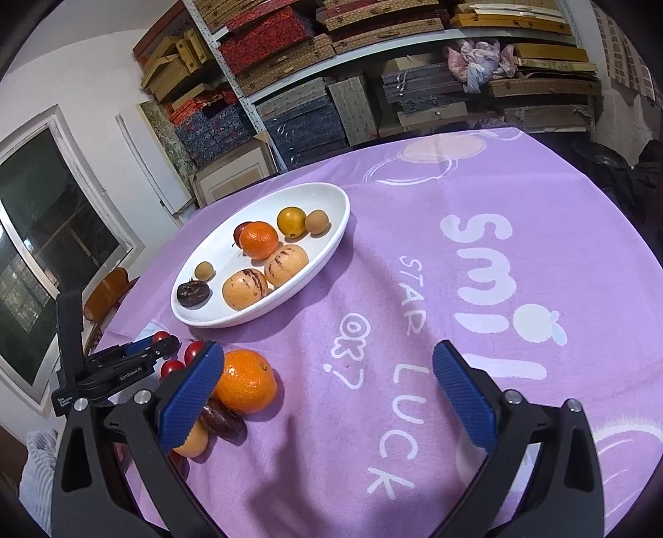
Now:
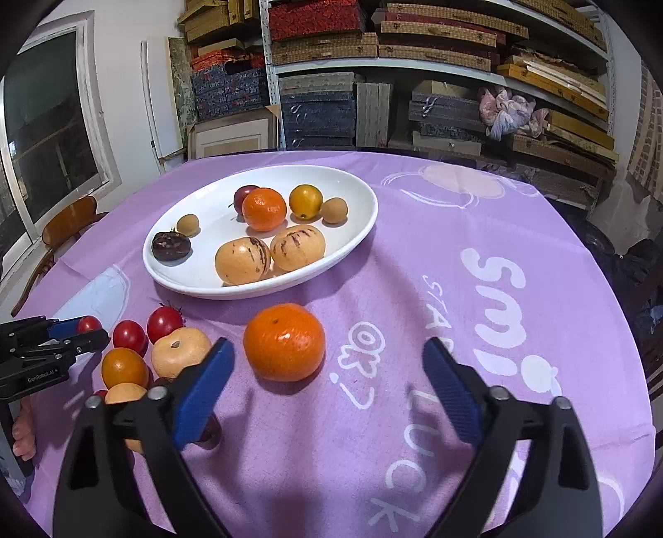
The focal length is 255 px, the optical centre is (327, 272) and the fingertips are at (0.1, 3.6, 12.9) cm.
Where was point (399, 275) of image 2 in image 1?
[375, 263]
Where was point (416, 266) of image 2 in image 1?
[393, 250]
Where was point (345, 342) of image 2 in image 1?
[337, 334]
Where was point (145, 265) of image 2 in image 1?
[175, 314]
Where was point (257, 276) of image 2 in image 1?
[257, 298]
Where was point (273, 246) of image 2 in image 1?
[265, 271]
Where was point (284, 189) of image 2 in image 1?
[273, 216]
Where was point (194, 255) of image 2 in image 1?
[214, 294]
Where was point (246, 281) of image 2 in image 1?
[248, 305]
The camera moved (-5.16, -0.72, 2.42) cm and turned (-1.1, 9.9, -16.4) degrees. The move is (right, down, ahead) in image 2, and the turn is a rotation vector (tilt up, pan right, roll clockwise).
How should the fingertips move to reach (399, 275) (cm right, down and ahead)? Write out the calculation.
Same point in image 1: (375, 263)
Lens distortion: small
With the camera's turn undone = (375, 263) rotated by (1.1, -9.9, 16.4) degrees = (332, 266)
Disparity in x = 332 − 399 = -67 px
Pixels from centre = 332 − 327 = 5 px
Depth = (focal length × move right − pixels from centre × move ahead) / disparity = (255 × (-5.16) − 5 × 2.42) / (-67) = (-1315.8 − 12.1) / (-67) = -1327.9 / (-67) = 19.8 cm
Right of the camera ≈ 5.8 cm
Down from the camera ≈ 0.2 cm
Offset = (right, down, depth) − fingertips = (5.8, 0.2, 19.8) − (0.1, 3.6, 12.9) = (5.7, -3.4, 6.9) cm
Between the fingers? no
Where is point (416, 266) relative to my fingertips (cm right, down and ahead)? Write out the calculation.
Same point in image 1: (393, 250)
Lens distortion: small
With the camera's turn undone = (393, 250) rotated by (1.1, -9.9, 16.4) degrees = (352, 259)
Disparity in x = 352 − 416 = -64 px
Pixels from centre = 352 − 327 = 25 px
Depth = (focal length × move right − pixels from centre × move ahead) / disparity = (255 × (-5.16) − 25 × 2.42) / (-64) = (-1315.8 − 60.5) / (-64) = -1376.3 / (-64) = 21.5 cm
Right of the camera ≈ 7.9 cm
Down from the camera ≈ -0.5 cm
Offset = (right, down, depth) − fingertips = (7.9, -0.5, 21.5) − (0.1, 3.6, 12.9) = (7.8, -4.1, 8.6) cm
Between the fingers? no
